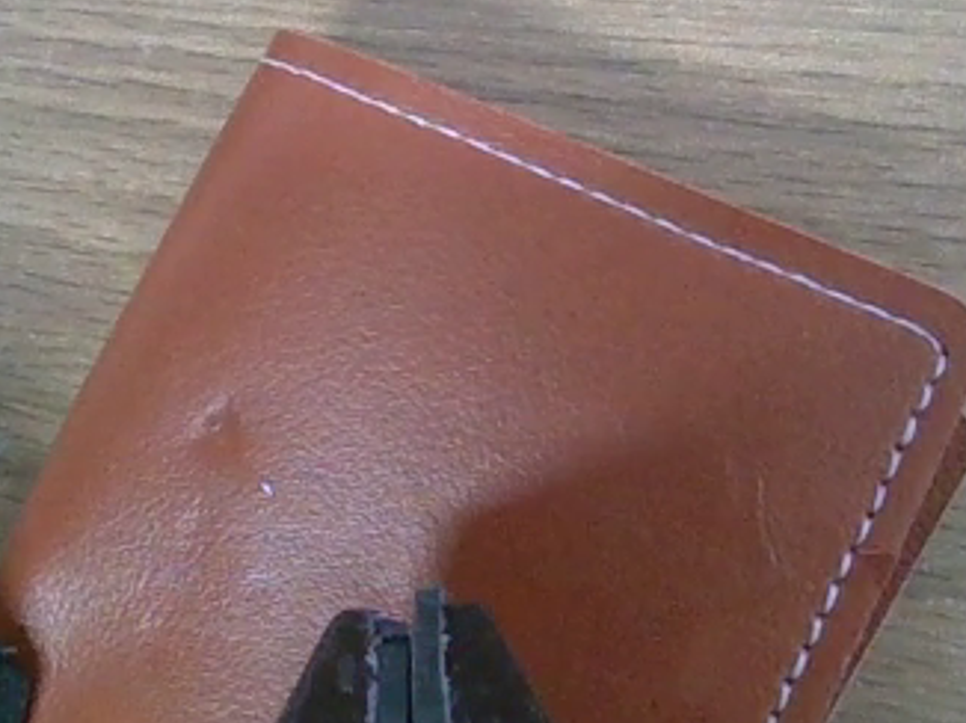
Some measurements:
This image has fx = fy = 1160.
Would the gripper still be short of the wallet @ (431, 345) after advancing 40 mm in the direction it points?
Nope
